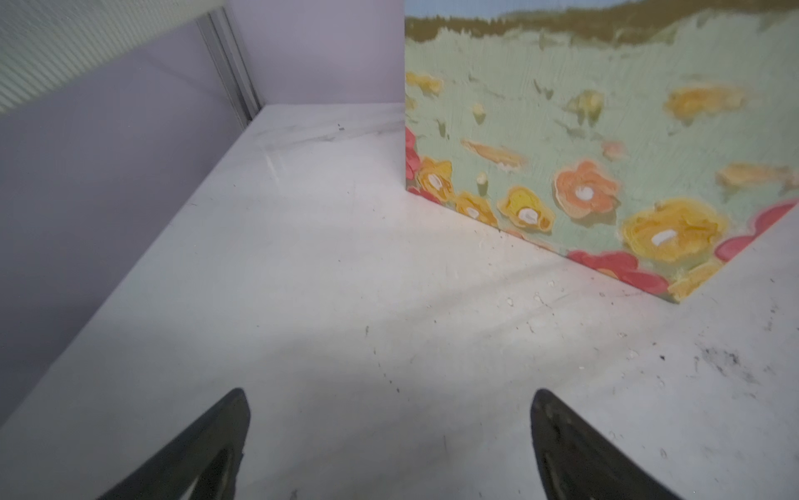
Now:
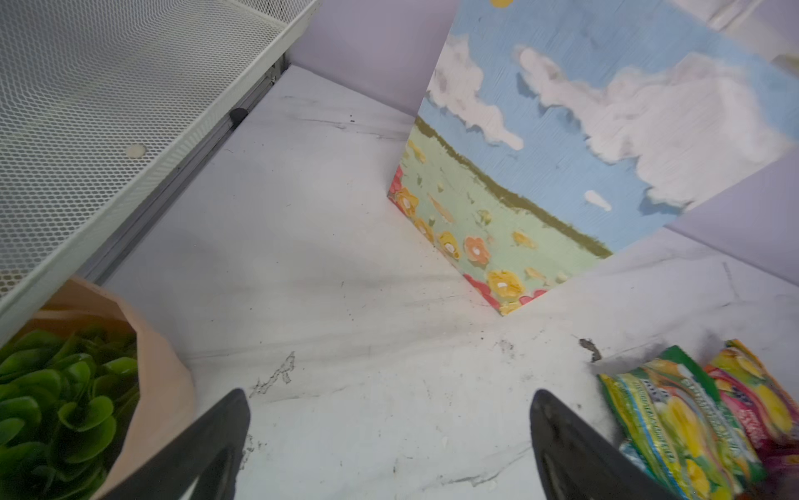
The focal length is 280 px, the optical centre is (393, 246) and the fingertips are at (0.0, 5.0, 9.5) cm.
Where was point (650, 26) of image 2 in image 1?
out of view
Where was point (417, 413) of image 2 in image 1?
out of view
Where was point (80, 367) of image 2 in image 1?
out of view
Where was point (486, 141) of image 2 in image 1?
out of view
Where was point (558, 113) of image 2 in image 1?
out of view
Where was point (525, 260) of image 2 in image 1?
[717, 151]
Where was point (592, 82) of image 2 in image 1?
out of view
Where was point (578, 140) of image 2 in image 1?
out of view
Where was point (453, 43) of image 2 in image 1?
out of view
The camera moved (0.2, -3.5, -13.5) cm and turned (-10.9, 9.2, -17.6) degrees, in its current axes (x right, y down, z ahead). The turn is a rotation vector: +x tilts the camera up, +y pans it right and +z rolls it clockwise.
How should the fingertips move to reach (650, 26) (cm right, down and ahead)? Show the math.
In image 1: out of view, so can't triangulate
Depth by eye ≈ 14.0 cm
Right of the camera ≈ 13.0 cm
Down from the camera ≈ -10.3 cm
From the fingertips = (right, down, depth) - fingertips = (13.0, -10.3, 14.0) - (0.0, 5.0, 9.5) = (13.0, -15.3, 4.5) cm
Between the fingers? no
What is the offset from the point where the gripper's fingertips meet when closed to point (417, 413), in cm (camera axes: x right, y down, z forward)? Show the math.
In image 1: out of view, so can't triangulate
Depth by eye ≈ 27.6 cm
Right of the camera ≈ 2.4 cm
Down from the camera ≈ 15.4 cm
From the fingertips = (right, down, depth) - fingertips = (2.4, 15.4, 27.6) - (0.0, 5.0, 9.5) = (2.4, 10.4, 18.1) cm
Between the fingers? no
